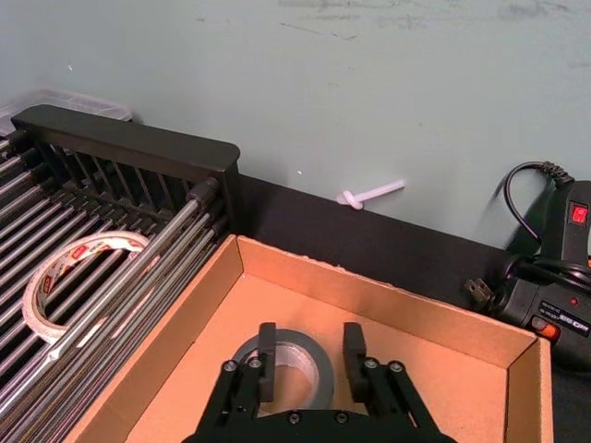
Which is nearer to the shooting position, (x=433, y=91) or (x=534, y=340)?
(x=534, y=340)

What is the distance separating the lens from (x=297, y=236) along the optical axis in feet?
1.027

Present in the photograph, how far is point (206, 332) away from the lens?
0.248 metres

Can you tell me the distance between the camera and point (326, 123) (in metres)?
0.300

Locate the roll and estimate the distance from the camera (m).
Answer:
[315,365], 0.200 m

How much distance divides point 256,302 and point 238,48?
0.665 ft

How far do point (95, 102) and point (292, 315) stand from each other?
1.123 ft

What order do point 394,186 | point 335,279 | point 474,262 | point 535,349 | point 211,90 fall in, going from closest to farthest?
1. point 535,349
2. point 335,279
3. point 474,262
4. point 394,186
5. point 211,90

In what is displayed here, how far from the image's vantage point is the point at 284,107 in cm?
31.0

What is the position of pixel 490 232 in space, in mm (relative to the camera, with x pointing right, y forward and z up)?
(155, 291, -4)

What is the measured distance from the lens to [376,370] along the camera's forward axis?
155mm

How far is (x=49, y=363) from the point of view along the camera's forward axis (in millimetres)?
156

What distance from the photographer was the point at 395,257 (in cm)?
28.9

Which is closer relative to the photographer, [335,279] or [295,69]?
[335,279]

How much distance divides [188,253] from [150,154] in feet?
0.253

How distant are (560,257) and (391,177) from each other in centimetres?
13.5

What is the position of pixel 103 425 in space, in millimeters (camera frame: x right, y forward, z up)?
(-98, 182, -101)

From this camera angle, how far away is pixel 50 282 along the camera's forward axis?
0.263 m
